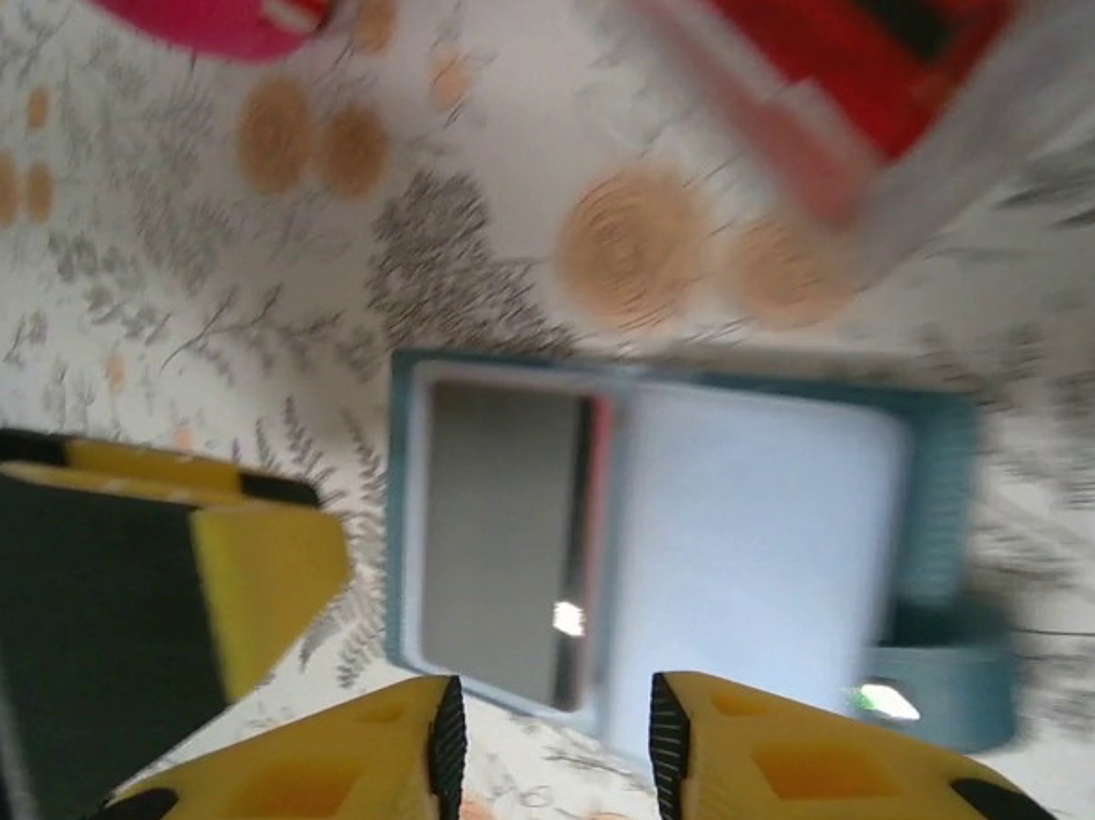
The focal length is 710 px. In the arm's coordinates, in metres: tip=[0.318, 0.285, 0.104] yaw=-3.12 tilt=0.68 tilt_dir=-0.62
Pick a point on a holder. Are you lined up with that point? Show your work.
Holder: at (781, 527)
Spot straight below the gripper: (741, 576)
Error right in the image ~ 0.008 m
Error up in the image ~ 0.012 m
Image right, in the arm's axes = (cos(yaw), sin(yaw)) = (cos(-3.12), sin(-3.12)) = (-1.000, -0.022)
Image up, in the arm's axes = (-sin(yaw), cos(yaw)) = (0.022, -1.000)
Move = error right * image right + error up * image up = 0.008 * (-1.000, -0.022) + 0.012 * (0.022, -1.000) = (-0.008, -0.012) m
Target = tip + move = (0.318, 0.285) + (-0.008, -0.012) = (0.310, 0.273) m
Length of the move = sqrt((-0.008)**2 + (-0.012)**2) = 0.014 m
Lined up (within 0.02 m)? 0.014 < 0.02, so yes
